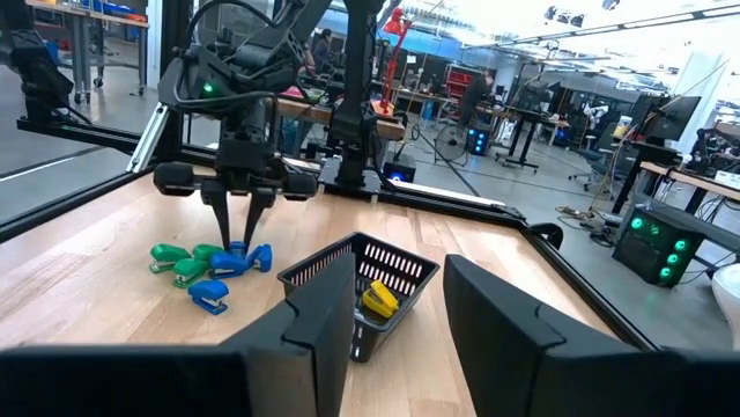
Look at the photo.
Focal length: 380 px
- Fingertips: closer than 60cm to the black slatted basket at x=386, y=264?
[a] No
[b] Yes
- [b]
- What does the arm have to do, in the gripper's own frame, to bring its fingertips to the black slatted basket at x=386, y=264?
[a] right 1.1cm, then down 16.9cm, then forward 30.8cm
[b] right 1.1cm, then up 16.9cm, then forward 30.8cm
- [a]
